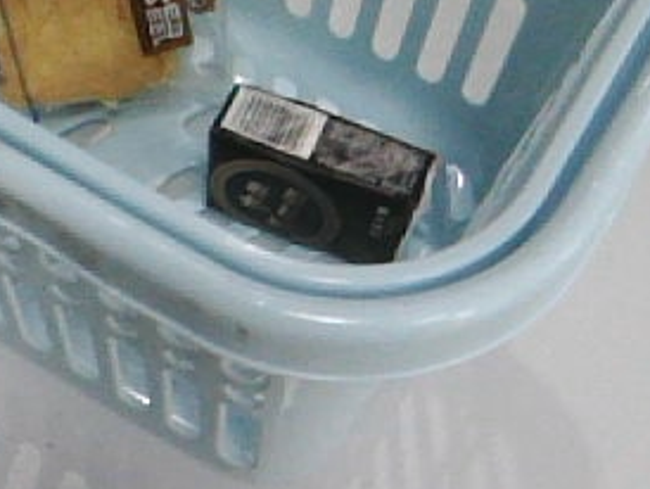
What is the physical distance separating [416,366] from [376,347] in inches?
0.49

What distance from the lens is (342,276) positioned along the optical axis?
0.224 meters

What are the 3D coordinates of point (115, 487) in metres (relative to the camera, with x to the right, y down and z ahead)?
(-0.070, 0.082, 0.387)

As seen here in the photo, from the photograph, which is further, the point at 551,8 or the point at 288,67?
the point at 288,67

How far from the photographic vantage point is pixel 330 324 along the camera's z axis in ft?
0.722

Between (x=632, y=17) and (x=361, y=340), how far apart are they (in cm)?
10.0

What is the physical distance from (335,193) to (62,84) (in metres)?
0.112

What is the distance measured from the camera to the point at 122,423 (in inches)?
15.69

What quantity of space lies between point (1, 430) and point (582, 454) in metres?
0.201

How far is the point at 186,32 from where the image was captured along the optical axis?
427 mm

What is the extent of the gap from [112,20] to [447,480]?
0.661 feet

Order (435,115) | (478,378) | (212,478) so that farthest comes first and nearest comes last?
(435,115) > (478,378) > (212,478)

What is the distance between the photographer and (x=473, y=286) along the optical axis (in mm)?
227

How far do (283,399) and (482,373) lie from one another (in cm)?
14.7

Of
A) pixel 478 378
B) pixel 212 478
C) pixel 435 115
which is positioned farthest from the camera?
pixel 435 115

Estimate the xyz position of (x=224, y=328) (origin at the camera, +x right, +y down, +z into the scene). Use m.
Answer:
(-0.019, 0.016, 0.226)

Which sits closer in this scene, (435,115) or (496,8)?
(496,8)

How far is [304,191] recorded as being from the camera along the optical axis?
1.331 feet

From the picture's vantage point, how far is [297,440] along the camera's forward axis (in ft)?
1.125

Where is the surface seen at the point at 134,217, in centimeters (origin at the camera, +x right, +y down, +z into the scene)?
(-3.7, -0.6, 22.8)

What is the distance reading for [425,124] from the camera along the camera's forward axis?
470 millimetres

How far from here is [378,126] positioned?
473 mm
